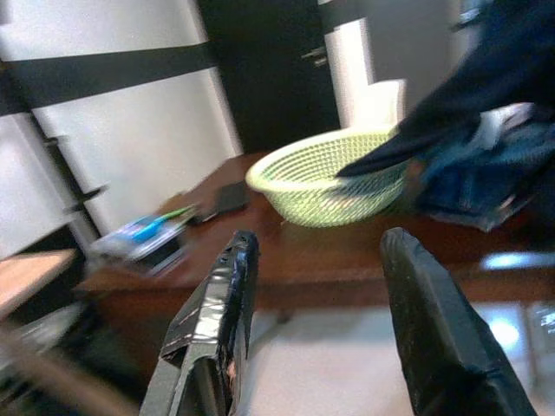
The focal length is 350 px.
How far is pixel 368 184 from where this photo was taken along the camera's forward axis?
514 mm

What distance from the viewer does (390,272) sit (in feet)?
0.304

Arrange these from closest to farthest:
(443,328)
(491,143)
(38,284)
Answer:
1. (443,328)
2. (491,143)
3. (38,284)

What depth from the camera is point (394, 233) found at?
100mm

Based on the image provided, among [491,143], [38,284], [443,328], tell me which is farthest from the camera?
[38,284]

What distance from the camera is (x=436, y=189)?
1.638ft

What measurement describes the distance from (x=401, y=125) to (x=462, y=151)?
0.281ft

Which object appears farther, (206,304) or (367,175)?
(367,175)

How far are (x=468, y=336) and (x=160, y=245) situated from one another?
0.554 meters

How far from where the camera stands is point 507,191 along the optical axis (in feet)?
1.421

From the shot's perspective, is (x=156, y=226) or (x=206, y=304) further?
(x=156, y=226)

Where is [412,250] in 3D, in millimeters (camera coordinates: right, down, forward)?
(33, 11, 87)

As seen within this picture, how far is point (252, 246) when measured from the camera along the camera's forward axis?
0.302 feet

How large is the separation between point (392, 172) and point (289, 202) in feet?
0.538

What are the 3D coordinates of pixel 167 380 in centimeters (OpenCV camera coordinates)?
(-1.9, 3.0, 6.0)

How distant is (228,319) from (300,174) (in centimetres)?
72.3

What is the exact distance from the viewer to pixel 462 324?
6.6 centimetres

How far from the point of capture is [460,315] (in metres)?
0.068

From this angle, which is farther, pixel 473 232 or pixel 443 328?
pixel 473 232

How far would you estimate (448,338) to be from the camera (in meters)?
0.064

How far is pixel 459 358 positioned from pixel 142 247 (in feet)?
1.813

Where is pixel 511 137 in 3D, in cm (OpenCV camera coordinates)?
(28.3, -8.5, 42.7)
